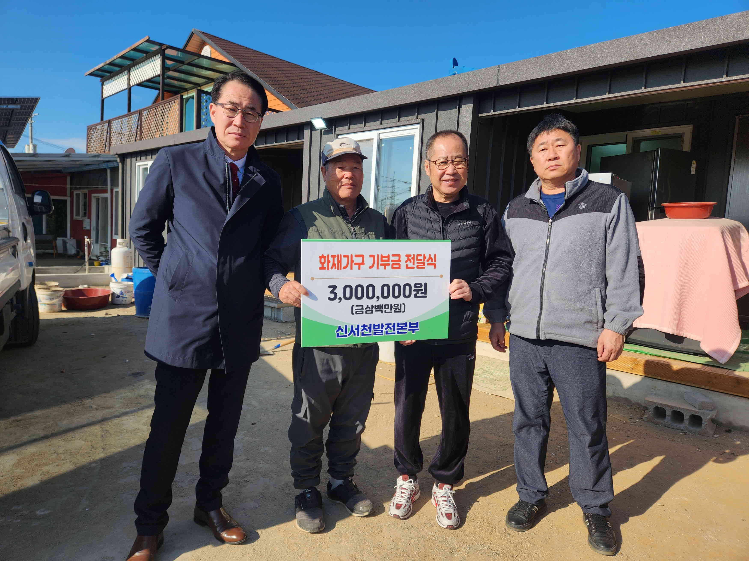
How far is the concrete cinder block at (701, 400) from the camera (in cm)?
367.8
